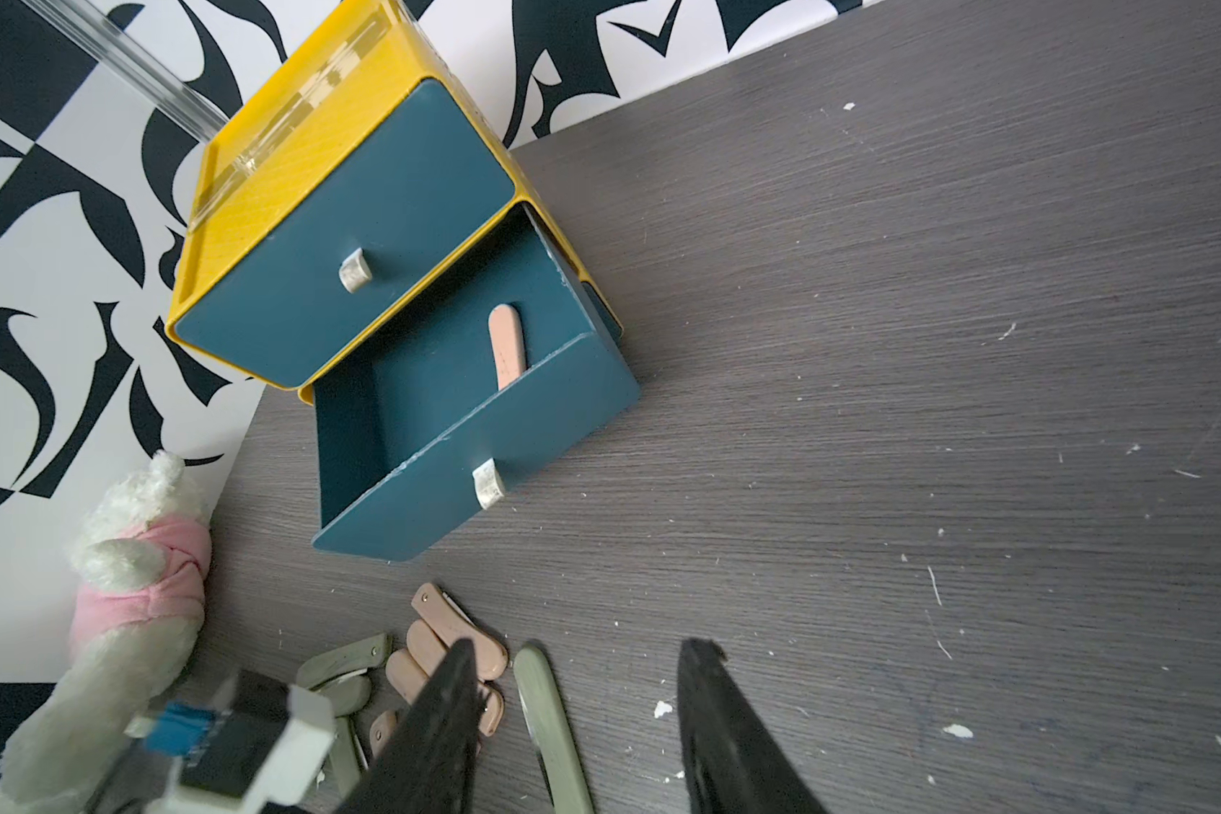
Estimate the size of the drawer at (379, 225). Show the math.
Physical size ≈ 17.9 cm
Edge pixels: (236, 365), (476, 131)
Size in the image = sqrt((476 - 236)^2 + (365 - 131)^2) = 335 px
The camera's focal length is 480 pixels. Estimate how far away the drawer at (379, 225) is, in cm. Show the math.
Depth = focal length * physical size / size in the image = 480 * 17.9 / 335 = 25.6 cm
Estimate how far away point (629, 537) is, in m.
0.323
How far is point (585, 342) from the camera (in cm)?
22.2
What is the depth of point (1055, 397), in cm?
24.3
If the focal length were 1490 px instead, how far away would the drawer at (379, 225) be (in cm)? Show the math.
Depth = focal length * physical size / size in the image = 1490 * 17.9 / 335 = 79.6 cm
